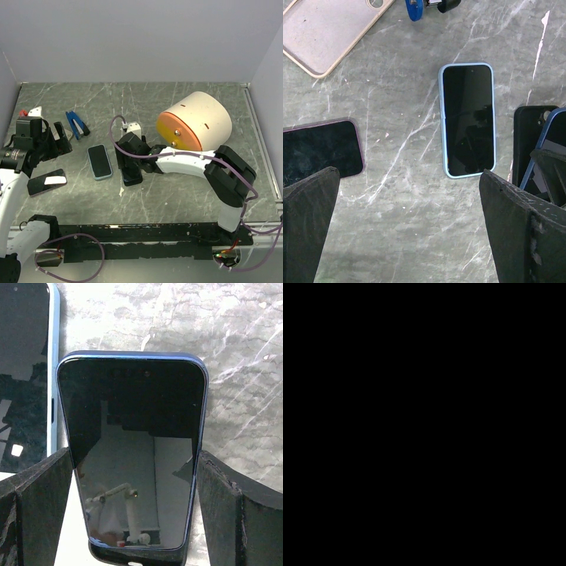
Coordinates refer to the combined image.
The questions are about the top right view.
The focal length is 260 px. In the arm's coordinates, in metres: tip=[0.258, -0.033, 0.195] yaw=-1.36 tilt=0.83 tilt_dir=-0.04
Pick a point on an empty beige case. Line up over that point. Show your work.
Empty beige case: at (325, 33)
Going straight down, the gripper lands at: (376, 144)
Gap right in the image ≈ -0.060 m
Gap up in the image ≈ 0.131 m
Image right, in the arm's axes = (cos(yaw), sin(yaw)) = (cos(-1.36), sin(-1.36)) = (0.209, -0.978)
Image up, in the arm's axes = (-sin(yaw), cos(yaw)) = (0.978, 0.209)
Move = gap right · image right + gap up · image up = -0.060 · (0.209, -0.978) + 0.131 · (0.978, 0.209) = (0.116, 0.086) m
Target = tip + move = (0.258, -0.033) + (0.116, 0.086) = (0.374, 0.053) m
Length of the move = √(0.116² + 0.086²) = 0.144 m
Lined up before moving (within 0.02 m)? 0.144 ≥ 0.02, so no
